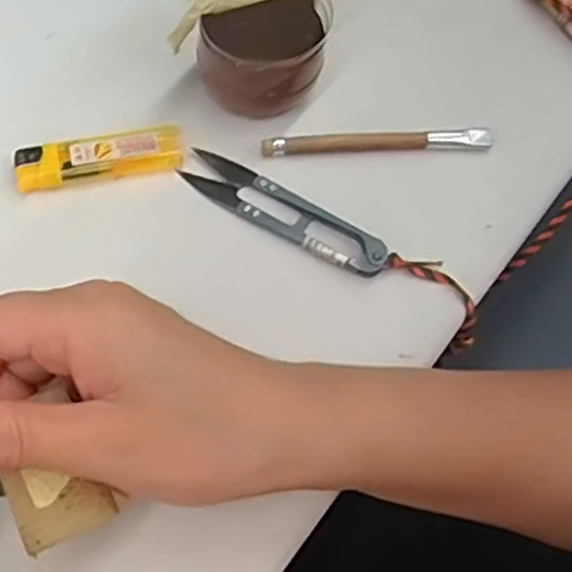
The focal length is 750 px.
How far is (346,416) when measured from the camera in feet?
0.814

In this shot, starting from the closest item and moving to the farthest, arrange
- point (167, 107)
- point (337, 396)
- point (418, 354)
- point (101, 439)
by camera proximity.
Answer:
point (101, 439), point (337, 396), point (418, 354), point (167, 107)

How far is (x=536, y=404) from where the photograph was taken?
0.290 meters

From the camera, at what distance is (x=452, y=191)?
36.6 centimetres

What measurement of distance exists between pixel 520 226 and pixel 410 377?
0.141 meters

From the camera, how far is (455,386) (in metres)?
0.281

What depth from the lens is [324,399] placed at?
24.8cm

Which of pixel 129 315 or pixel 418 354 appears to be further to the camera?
pixel 418 354

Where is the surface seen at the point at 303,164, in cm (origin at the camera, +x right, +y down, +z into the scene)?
(0.8, -5.8, 35.7)

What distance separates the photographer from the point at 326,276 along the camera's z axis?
0.341 metres

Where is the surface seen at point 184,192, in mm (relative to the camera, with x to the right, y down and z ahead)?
(-48, -44, 349)

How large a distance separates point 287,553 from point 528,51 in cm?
29.2

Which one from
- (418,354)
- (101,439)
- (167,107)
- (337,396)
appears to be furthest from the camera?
(167,107)

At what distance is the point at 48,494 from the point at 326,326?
14.2cm

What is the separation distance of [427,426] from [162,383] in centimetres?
9.1

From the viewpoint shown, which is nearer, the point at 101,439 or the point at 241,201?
the point at 101,439

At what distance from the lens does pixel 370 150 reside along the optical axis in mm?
366

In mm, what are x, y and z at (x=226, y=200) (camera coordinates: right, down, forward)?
(-28, -40, 349)

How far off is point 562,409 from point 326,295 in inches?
3.99

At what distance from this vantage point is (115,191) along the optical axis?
1.128ft

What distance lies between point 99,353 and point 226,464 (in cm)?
5.0

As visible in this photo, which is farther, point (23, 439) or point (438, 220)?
point (438, 220)

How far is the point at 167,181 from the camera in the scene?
349 millimetres
